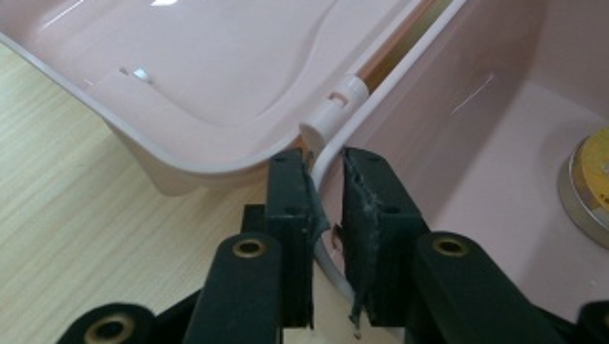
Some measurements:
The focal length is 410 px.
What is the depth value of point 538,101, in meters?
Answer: 0.259m
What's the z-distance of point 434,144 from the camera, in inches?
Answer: 9.6in
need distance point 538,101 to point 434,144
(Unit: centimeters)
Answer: 7.7cm
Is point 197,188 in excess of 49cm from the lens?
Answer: no
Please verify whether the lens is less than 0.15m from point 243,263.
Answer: yes
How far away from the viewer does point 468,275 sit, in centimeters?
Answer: 6.5cm
